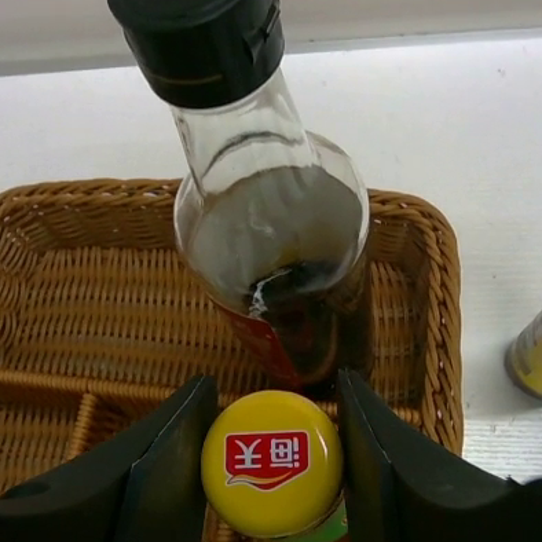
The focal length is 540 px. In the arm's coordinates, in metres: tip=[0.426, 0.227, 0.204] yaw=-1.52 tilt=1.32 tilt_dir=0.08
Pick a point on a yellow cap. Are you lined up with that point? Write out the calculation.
Yellow cap: at (271, 464)
Going straight down, the gripper lands at: (326, 479)
Gap right in the picture: about 0.005 m, after correcting for the viewing angle (in raw pixels, the point is left of the landing spot)
Gap up in the picture: about -0.027 m, after correcting for the viewing angle (in raw pixels, the point is above the landing spot)
Picture right, in the arm's axes = (cos(yaw), sin(yaw)) = (cos(-1.52), sin(-1.52)) = (0.051, -0.999)
Picture up, in the arm's axes = (-sin(yaw), cos(yaw)) = (0.999, 0.051)
Move = gap right * picture right + gap up * picture up = 0.005 * (0.051, -0.999) + (-0.027) * (0.999, 0.051) = (-0.027, -0.006) m
Target = tip + move = (0.426, 0.227) + (-0.027, -0.006) = (0.399, 0.221) m
Distance to move = sqrt((-0.027)^2 + (-0.006)^2) = 0.028 m
Lined up (within 0.02 m)? 0.028 >= 0.02, so no
